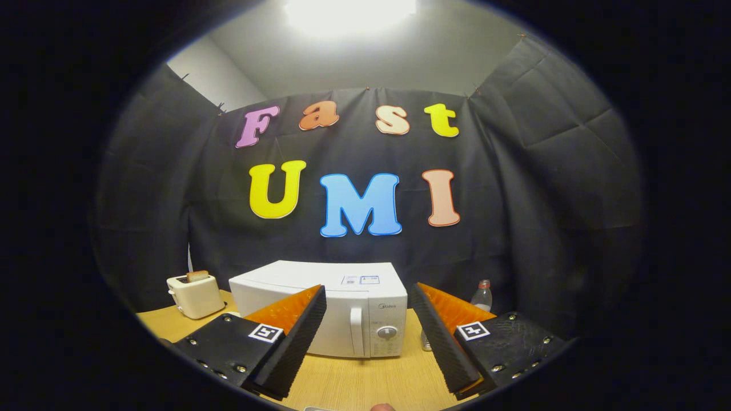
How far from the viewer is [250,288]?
0.299m

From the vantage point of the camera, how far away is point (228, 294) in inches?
22.86

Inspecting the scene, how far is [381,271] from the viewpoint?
448 millimetres

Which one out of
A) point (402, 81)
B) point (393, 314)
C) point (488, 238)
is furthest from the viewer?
point (402, 81)

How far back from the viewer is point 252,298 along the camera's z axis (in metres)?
0.296

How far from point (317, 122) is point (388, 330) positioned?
101.3 cm

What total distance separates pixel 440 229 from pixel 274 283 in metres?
0.651

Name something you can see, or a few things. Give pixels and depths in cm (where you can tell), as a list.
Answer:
- wooden table [354, 382]
- white microwave [339, 312]: 29.6 cm
- clear plastic bottle [482, 297]
- cream toaster [195, 295]

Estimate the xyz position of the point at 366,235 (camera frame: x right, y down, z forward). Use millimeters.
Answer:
(-19, 105, 748)

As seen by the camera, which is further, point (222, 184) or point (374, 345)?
point (222, 184)

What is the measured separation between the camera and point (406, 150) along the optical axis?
0.812 metres

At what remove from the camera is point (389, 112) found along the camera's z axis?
0.849 metres

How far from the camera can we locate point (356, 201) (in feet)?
2.500

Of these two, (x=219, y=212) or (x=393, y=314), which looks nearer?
(x=393, y=314)

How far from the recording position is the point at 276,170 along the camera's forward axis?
2.570 ft

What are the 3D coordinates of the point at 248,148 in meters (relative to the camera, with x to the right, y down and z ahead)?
(-0.663, -0.397, 0.794)

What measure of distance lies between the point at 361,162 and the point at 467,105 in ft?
2.608

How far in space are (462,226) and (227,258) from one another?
1115mm
